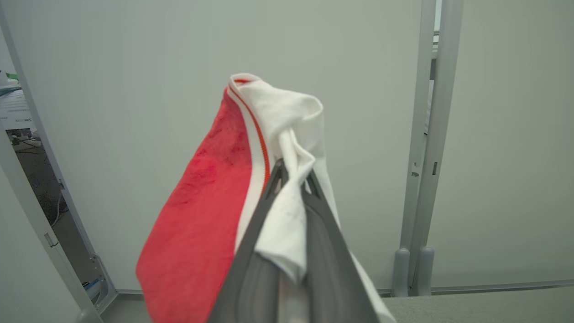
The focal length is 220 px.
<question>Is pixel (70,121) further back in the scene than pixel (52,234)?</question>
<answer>Yes</answer>
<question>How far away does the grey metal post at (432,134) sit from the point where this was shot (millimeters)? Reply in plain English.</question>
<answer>Looks like 514 millimeters.</answer>
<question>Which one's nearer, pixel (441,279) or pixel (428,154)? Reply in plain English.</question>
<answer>Pixel (428,154) is closer to the camera.</answer>
